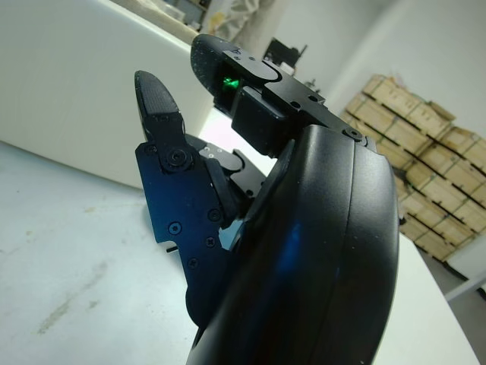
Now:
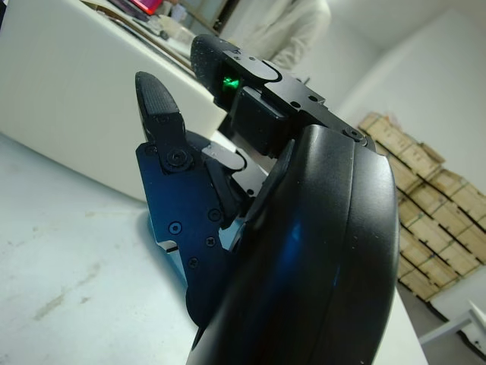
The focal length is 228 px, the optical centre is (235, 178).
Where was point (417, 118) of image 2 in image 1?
[423, 75]
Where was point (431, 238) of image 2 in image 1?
[445, 198]
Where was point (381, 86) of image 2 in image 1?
[383, 45]
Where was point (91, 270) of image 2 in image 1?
[97, 270]
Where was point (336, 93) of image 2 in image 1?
[335, 59]
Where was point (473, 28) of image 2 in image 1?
out of view
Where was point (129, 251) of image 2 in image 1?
[137, 245]
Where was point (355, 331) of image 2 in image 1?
on the gripper
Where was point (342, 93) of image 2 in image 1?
[342, 58]
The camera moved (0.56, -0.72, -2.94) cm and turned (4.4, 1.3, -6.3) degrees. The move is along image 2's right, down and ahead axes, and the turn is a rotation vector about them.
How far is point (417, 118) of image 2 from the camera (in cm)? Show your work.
Match in image 1: (423, 75)
Lens distortion: small
Corrected for the turn = (423, 75) rotated by (-4.4, -1.3, 6.3) degrees = (418, 117)
Parallax in x = 418 - 417 = 1 px, too small to triangulate
Depth ≈ 266.2 cm
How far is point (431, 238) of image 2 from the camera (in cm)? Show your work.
Match in image 1: (445, 198)
Lens distortion: small
Corrected for the turn = (445, 198) rotated by (-4.4, -1.3, 6.3) degrees = (434, 238)
Parallax in x = 434 - 431 = 3 px, too small to triangulate
Depth ≈ 252.2 cm
